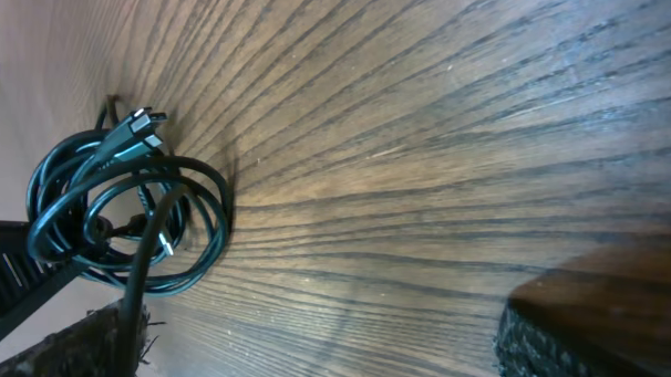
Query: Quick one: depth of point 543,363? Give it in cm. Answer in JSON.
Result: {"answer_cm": 7.9}
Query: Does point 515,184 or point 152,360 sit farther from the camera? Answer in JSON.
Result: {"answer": "point 152,360"}
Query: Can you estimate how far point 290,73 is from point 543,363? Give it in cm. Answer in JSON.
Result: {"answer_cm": 11.2}
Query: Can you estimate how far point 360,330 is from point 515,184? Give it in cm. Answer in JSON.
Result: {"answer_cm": 8.6}
